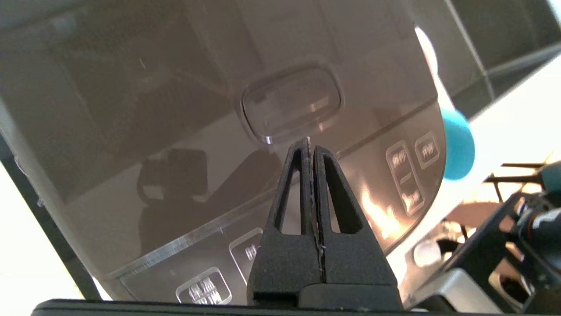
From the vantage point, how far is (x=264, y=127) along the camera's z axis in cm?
16.1

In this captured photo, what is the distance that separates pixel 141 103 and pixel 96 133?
2.5 cm

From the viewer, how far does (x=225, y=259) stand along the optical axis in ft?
0.468

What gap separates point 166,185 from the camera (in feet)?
0.466

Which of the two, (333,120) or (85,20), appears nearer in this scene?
(85,20)

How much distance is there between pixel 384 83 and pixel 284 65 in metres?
0.076

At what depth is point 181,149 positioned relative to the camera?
145 mm

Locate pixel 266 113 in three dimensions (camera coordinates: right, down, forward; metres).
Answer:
(-0.008, -0.028, 0.163)

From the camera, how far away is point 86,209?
0.130 metres

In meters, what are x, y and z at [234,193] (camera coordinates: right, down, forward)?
(-0.025, 0.017, 0.151)

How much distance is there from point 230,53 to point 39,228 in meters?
0.277

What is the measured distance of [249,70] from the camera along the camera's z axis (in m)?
0.161

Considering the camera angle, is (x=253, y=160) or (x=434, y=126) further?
(x=434, y=126)

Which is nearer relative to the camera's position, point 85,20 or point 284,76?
point 85,20

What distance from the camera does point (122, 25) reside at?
14.4 cm

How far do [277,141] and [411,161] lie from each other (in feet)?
0.353

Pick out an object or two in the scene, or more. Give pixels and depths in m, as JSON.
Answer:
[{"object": "oval release button", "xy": [291, 102], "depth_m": 0.176}]

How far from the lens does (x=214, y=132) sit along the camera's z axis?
0.494 feet
